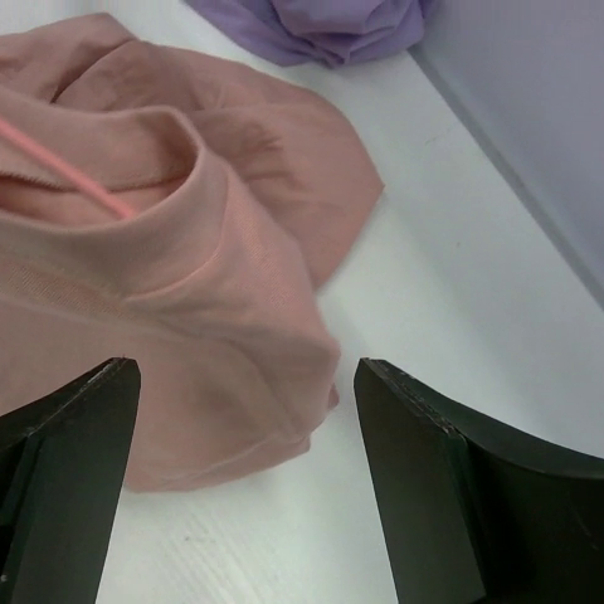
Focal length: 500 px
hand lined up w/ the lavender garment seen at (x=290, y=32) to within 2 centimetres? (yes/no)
no
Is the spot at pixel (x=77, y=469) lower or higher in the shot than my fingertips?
lower
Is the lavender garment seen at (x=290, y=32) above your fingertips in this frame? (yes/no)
yes
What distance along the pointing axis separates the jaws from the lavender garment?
approximately 35.2 centimetres
